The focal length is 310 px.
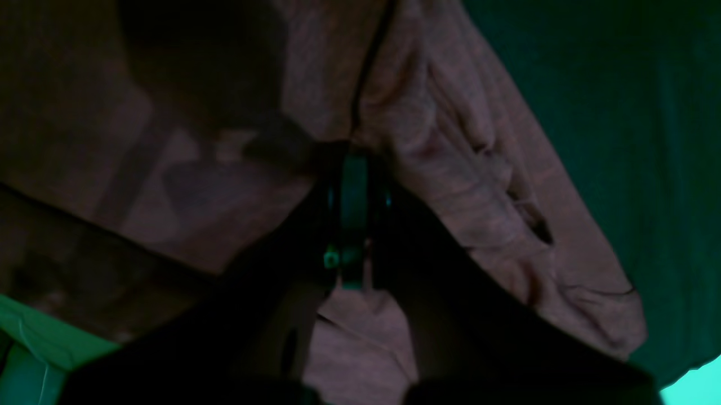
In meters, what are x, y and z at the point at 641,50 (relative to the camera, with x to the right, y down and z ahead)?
(0.108, -0.059, 0.118)

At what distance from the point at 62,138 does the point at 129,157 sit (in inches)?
0.79

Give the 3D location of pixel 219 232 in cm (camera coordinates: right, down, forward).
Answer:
(-6.1, 1.3, 13.3)

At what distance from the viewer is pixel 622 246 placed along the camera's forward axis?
0.179m

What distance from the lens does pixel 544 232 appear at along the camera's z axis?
0.509 ft

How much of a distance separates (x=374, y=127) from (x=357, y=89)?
1.4cm

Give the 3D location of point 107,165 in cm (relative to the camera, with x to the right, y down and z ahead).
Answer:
(-9.2, -1.4, 11.1)

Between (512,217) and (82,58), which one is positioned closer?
(82,58)

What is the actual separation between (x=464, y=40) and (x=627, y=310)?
21.8cm

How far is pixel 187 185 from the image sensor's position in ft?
0.391

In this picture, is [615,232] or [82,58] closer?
[82,58]

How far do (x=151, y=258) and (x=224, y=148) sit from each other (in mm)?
65

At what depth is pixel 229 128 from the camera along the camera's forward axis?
110mm

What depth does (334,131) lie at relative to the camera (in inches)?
4.47

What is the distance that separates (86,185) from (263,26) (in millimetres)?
88

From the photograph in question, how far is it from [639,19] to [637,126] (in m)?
0.047

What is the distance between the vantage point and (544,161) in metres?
0.137

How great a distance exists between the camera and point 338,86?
10.6cm

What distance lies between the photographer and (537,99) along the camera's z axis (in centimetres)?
12.2

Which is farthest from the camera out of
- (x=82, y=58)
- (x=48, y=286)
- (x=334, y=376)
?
(x=334, y=376)

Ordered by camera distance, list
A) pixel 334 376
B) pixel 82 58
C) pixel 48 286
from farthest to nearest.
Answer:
pixel 334 376 → pixel 48 286 → pixel 82 58

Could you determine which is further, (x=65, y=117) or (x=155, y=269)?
(x=155, y=269)

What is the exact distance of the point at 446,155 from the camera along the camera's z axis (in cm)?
11.6
